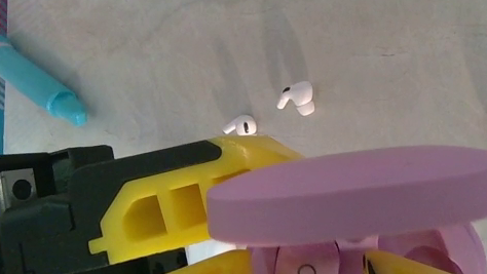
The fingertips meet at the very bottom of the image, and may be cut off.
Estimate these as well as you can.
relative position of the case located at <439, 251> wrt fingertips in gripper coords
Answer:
Travel 3.2 centimetres to the right, 0.1 centimetres up and 0.5 centimetres forward.
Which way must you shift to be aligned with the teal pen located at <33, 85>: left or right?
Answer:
I'd say left.
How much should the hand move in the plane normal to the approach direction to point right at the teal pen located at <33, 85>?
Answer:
Aligning the claw with the teal pen located at <33, 85> in the gripper's frame takes 28.7 centimetres to the left and 8.3 centimetres down.
